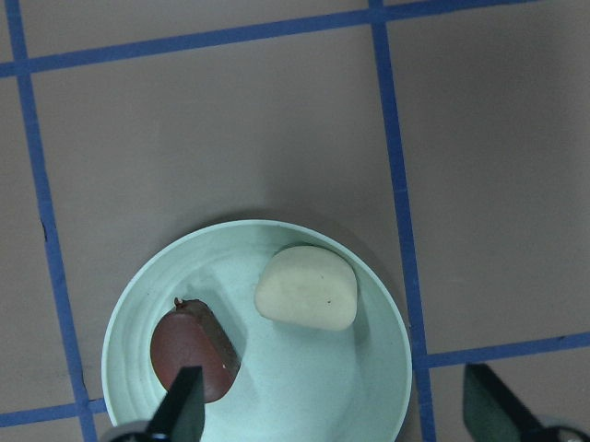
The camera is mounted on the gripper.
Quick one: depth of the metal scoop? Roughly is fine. No metal scoop in view.
